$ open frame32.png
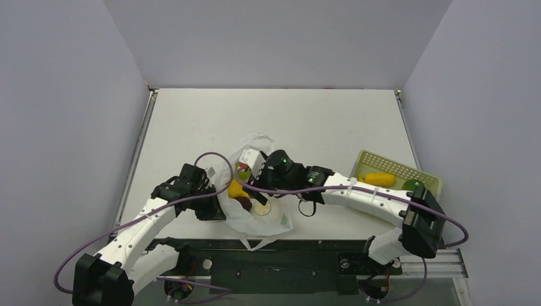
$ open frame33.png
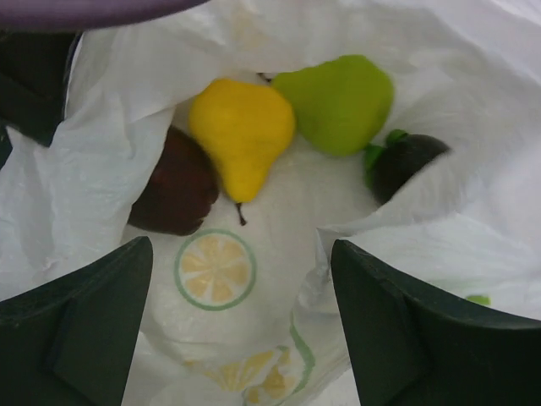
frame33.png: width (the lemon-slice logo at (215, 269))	64mm
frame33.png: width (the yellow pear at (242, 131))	73mm
